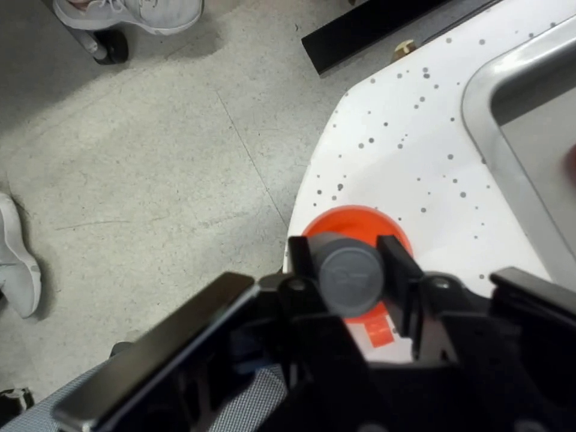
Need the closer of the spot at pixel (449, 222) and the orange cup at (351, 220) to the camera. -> The orange cup at (351, 220).
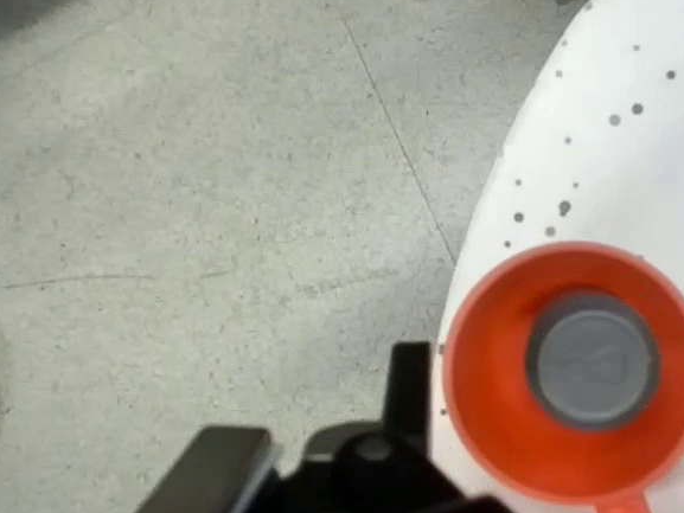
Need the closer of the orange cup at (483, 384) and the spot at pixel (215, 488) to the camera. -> The spot at pixel (215, 488).
